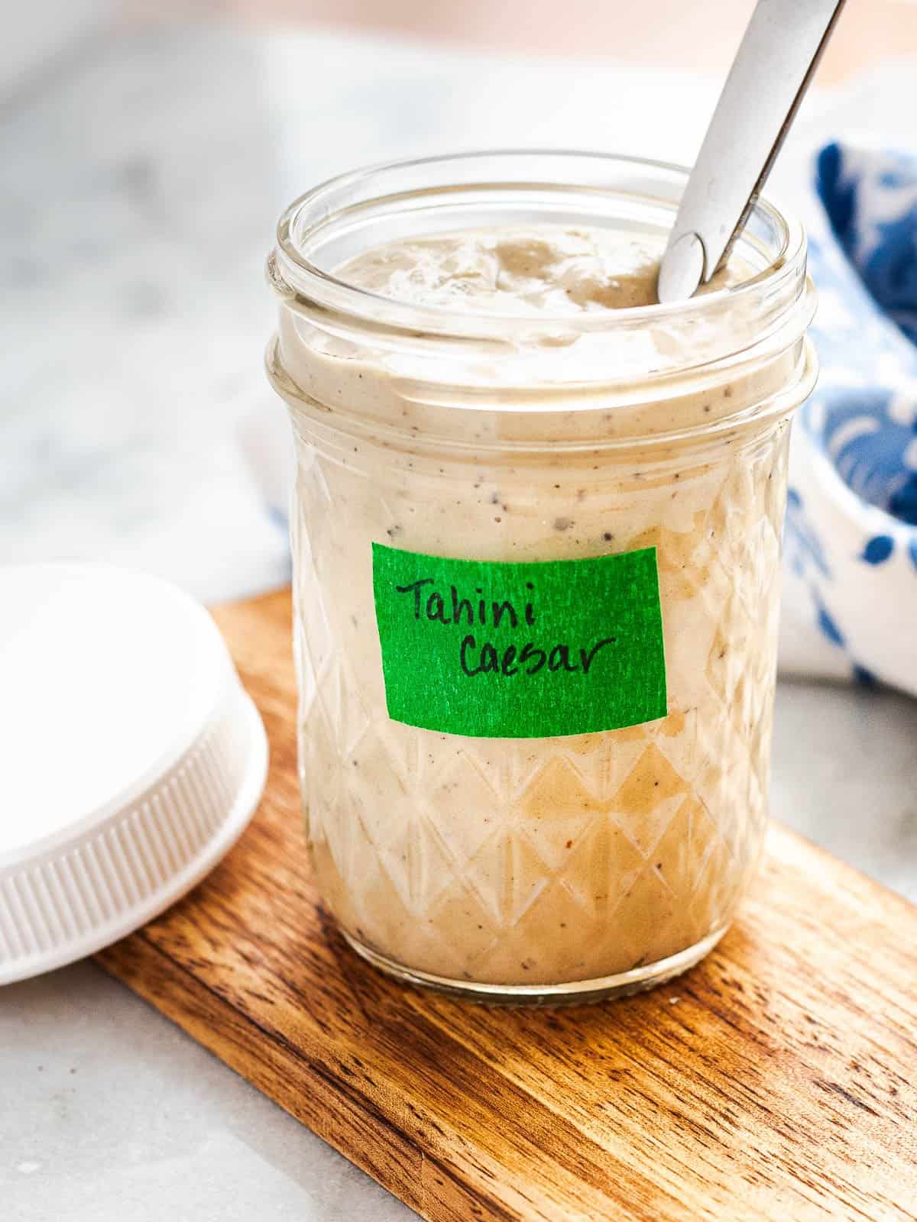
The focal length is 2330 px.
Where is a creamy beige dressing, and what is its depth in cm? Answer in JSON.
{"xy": [535, 800], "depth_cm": 30.7}
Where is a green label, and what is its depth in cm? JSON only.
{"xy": [520, 643], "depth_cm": 29.6}
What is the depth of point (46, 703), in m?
0.35
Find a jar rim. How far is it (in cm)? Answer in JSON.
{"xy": [492, 321], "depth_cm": 27.7}
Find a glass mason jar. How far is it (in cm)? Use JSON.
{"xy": [525, 489], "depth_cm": 28.6}
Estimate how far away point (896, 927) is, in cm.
33.9
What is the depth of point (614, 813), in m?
0.31
